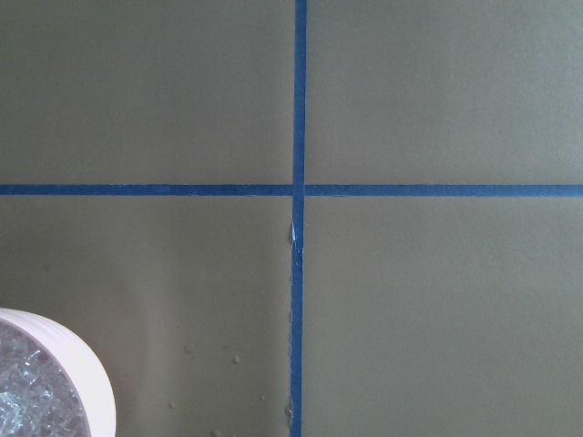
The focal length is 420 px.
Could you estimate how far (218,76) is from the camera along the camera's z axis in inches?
14.88

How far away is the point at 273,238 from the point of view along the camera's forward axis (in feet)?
1.222

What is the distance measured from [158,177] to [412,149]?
0.745 feet

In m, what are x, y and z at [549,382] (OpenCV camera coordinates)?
(0.217, 0.140, 0.353)

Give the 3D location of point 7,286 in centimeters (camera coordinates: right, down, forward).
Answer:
(-26.6, 6.5, 39.2)

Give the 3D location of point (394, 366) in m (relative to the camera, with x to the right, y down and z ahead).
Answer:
(0.088, 0.129, 0.363)

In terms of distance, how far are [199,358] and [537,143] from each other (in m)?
0.347

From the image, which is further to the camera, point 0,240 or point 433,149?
point 0,240

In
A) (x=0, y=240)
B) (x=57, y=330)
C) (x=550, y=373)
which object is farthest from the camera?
(x=0, y=240)

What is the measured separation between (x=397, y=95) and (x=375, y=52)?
4.2 centimetres

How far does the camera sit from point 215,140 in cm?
37.8

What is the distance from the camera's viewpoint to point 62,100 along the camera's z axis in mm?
390

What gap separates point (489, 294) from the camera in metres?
0.358

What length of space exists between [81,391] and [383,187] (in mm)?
278

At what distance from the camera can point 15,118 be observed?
0.393m

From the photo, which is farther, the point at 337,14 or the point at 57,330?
the point at 337,14

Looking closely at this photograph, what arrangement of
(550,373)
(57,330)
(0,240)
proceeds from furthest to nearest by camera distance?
1. (0,240)
2. (550,373)
3. (57,330)

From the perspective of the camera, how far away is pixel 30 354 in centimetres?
34.3

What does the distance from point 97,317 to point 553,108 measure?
17.32 inches

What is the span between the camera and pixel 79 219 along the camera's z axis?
1.270 feet

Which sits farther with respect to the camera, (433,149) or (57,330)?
(433,149)

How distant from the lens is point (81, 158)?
38.8cm

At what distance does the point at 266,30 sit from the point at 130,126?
150mm
